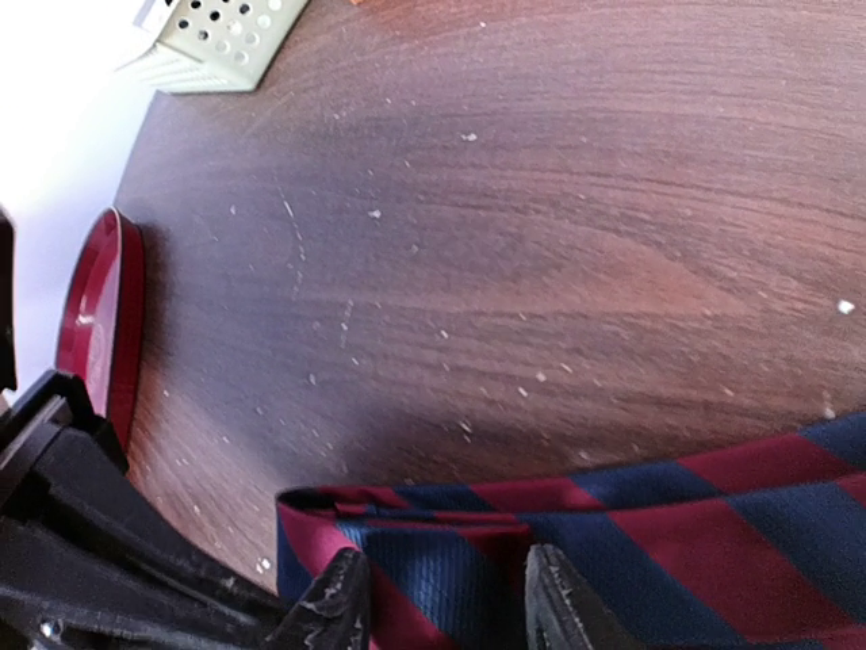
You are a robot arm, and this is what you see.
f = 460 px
[request] In which direction and by how much should the end effector translate sideways to align with the striped fabric at [728, 547]?
A: left 6.4 cm
B: right 6.4 cm
[reply] B
